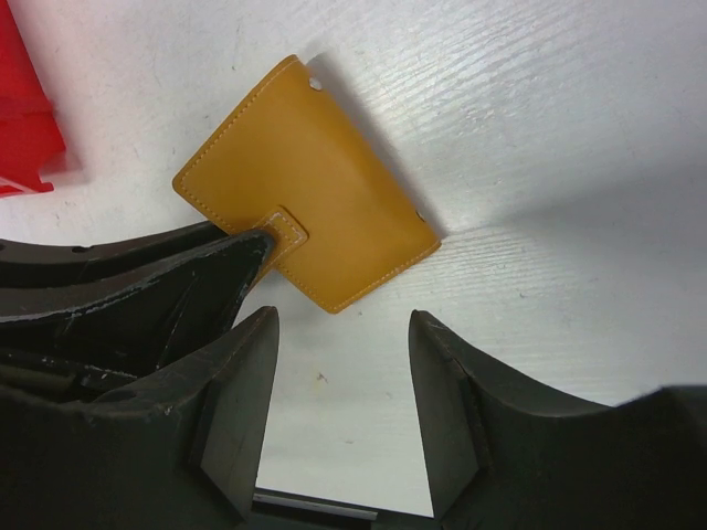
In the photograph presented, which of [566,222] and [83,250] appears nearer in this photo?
[566,222]

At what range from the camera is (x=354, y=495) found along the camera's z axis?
304 mm

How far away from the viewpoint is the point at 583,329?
7.20 inches

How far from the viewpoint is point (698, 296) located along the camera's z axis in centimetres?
15.8

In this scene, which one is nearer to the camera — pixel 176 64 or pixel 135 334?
pixel 135 334

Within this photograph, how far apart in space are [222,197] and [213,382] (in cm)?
13.3

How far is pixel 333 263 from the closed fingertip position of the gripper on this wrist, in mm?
64

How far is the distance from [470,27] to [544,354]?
0.141 meters

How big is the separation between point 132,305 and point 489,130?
0.160 m

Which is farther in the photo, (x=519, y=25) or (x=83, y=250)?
(x=83, y=250)

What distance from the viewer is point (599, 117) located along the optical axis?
15.2cm

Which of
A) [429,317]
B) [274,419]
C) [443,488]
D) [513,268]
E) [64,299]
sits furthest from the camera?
[274,419]

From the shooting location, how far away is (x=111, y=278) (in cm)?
17.7

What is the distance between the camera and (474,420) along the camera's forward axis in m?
0.073

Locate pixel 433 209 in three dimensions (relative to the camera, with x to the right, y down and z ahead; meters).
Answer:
(0.037, -0.024, 0.195)

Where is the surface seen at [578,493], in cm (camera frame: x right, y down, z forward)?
(2.5, 2.5, 4.7)

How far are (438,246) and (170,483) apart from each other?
0.506 ft

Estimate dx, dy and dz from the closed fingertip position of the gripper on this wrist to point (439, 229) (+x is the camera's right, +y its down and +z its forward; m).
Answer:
(0.043, -0.034, 0.048)

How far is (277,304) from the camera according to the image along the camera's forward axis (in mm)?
268

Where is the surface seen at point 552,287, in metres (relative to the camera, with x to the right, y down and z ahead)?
(0.085, 0.010, 0.183)

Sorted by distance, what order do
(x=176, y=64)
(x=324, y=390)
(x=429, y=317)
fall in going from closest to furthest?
1. (x=429, y=317)
2. (x=176, y=64)
3. (x=324, y=390)

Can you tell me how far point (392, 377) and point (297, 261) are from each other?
8.7 centimetres

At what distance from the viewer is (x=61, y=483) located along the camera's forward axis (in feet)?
0.138

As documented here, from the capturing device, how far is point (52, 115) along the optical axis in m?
0.304

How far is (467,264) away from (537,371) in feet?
0.197

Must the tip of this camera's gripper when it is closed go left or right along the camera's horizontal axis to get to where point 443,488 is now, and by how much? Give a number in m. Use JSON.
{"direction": "right", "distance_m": 0.023}

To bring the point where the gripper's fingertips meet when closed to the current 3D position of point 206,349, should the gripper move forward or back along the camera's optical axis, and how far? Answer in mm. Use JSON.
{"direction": "back", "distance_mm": 47}
